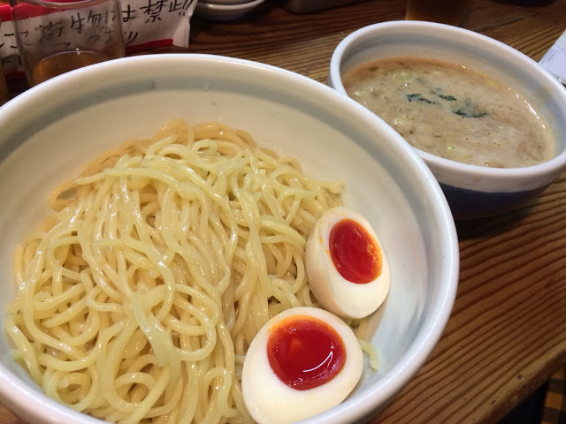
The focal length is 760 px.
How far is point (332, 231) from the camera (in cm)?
34.5
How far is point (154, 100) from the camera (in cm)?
36.3
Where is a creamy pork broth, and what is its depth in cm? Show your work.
Position in the image: (452, 112)
Edge pixels: (346, 73), (553, 149)
Size in the image = sqrt((553 - 346)^2 + (149 - 73)^2) = 221 px
True size: about 12.9 cm
Depth = focal length * true size / size in the image = 760 * 12.9 / 221 = 44.4 cm
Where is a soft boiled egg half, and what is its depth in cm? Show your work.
Position in the image: (347, 264)
Edge pixels: (332, 208), (360, 317)
Size in the image = sqrt((360 - 332)^2 + (317 - 208)^2) = 113 px
True size: about 5.0 cm
Depth = focal length * true size / size in the image = 760 * 5.0 / 113 = 33.6 cm
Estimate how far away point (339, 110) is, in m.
0.36
